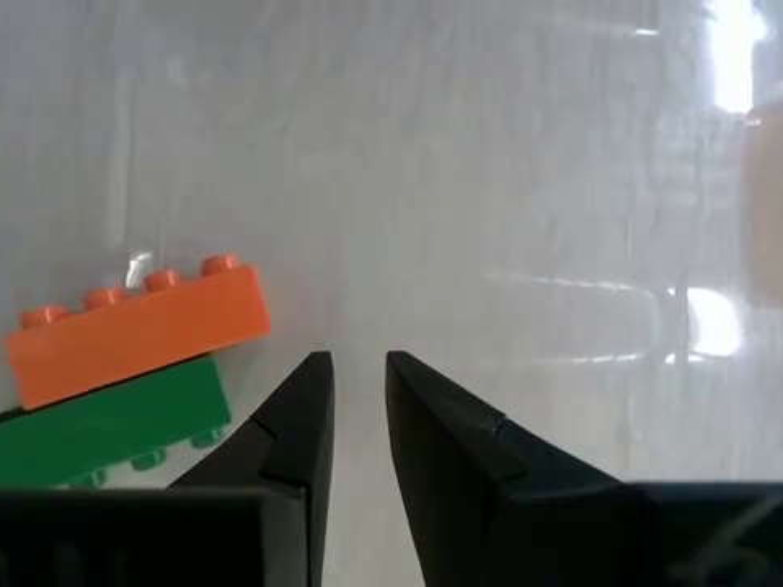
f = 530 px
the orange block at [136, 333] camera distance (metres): 0.14
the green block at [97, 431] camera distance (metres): 0.13
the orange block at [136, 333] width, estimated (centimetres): 2
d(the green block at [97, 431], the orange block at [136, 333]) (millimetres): 26
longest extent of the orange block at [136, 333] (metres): 0.07
